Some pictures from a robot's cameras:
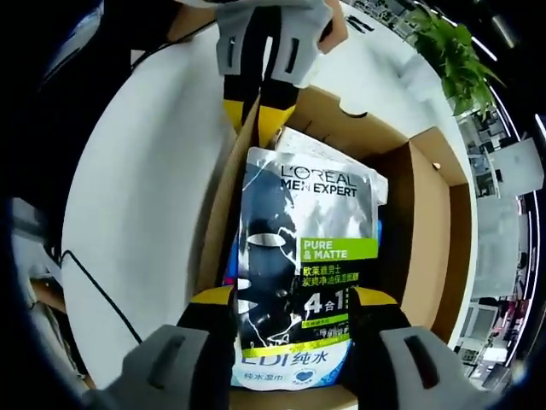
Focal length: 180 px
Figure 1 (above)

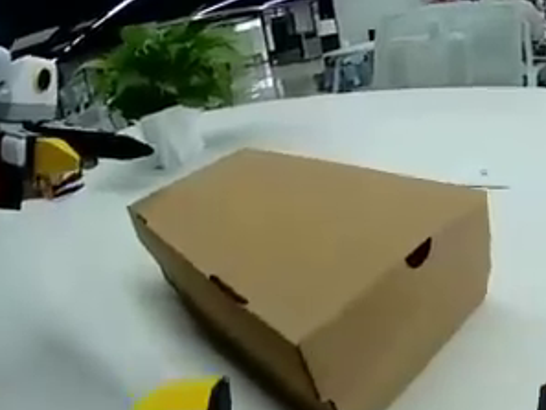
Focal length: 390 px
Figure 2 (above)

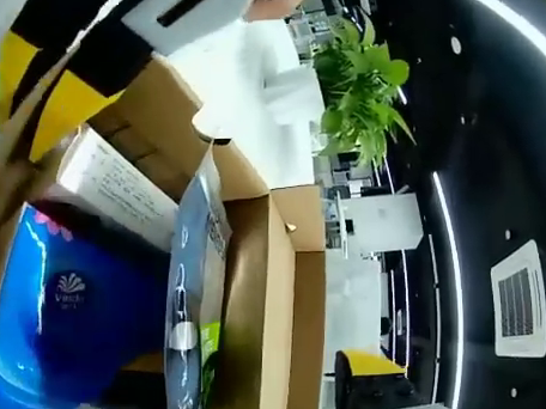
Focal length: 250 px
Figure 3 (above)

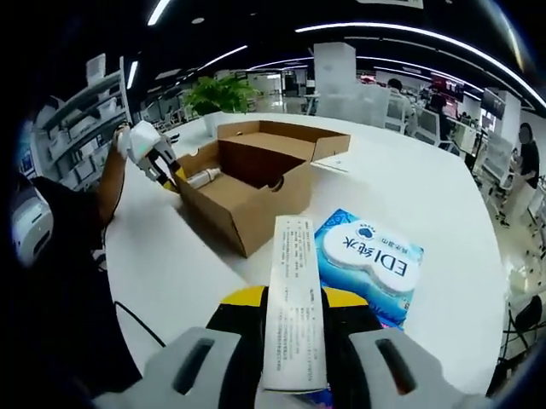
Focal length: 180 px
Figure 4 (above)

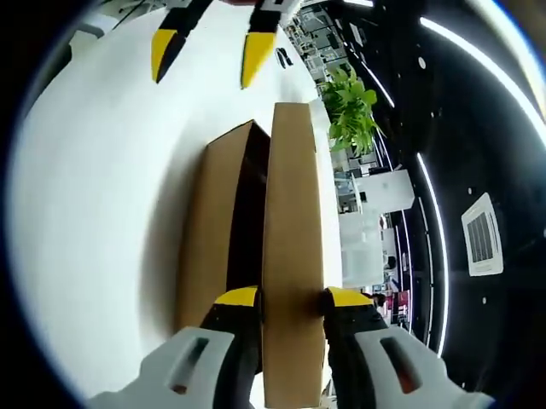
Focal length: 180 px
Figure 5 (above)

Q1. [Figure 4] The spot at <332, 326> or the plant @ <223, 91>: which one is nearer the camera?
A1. the spot at <332, 326>

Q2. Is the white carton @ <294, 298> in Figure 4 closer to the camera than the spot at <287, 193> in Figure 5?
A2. yes

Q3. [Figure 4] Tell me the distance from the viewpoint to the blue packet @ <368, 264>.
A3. approx. 156 mm

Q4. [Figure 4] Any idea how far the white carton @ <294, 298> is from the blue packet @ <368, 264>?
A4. approx. 100 mm

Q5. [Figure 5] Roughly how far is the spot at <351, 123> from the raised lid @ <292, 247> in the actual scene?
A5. approx. 622 mm

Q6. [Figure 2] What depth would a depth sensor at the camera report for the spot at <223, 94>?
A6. approx. 848 mm

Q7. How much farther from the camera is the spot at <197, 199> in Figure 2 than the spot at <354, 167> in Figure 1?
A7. 185 mm

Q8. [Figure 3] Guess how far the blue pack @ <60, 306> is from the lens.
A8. approx. 59 mm

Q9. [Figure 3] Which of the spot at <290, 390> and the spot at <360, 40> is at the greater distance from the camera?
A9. the spot at <360, 40>

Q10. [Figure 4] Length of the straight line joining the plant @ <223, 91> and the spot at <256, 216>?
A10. approx. 746 mm

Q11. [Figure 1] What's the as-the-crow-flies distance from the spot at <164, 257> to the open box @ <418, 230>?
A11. approx. 260 mm

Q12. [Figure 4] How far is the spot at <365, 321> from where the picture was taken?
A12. approx. 64 mm

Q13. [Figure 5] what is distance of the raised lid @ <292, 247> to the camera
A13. approx. 120 mm

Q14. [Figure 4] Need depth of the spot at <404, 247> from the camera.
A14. approx. 166 mm

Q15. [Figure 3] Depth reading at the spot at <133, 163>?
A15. approx. 143 mm

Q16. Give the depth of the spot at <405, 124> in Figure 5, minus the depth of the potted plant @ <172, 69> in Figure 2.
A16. 2866 mm

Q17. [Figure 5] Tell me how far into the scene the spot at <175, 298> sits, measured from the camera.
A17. approx. 159 mm

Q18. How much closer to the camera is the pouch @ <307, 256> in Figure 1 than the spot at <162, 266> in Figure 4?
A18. 113 mm

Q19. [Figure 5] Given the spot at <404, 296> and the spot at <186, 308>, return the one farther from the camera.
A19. the spot at <404, 296>

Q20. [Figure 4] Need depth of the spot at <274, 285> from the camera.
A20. approx. 99 mm

